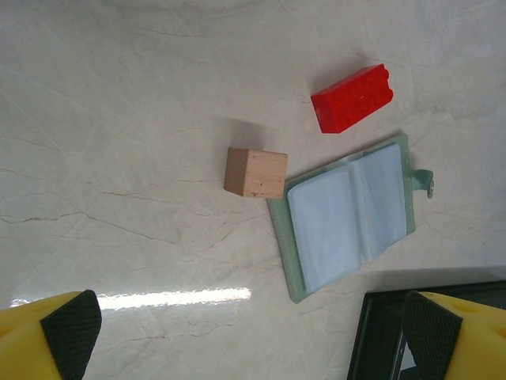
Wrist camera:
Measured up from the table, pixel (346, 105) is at 1.9 centimetres.
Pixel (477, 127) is 0.0 centimetres above the table.
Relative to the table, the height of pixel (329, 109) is 1.6 centimetres.
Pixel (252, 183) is 3.0 centimetres above the table.
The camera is 19.7 centimetres above the table.
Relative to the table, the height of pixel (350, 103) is 2.0 centimetres.
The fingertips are 12.3 centimetres off the table.
